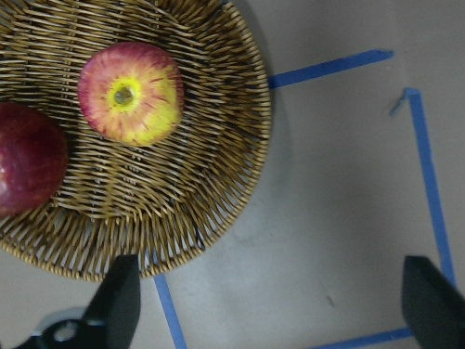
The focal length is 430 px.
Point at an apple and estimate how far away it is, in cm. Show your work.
Position in the image: (129, 86)
Edge pixels: (78, 94), (183, 94)
Apparent size = 183 - 78 = 105 px
True size ≈ 6.7 cm
Depth = focal length × true size / apparent size = 430 × 6.7 / 105 = 27.4 cm
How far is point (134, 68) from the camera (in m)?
0.268
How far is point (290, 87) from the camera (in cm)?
33.6
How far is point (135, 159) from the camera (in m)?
0.342
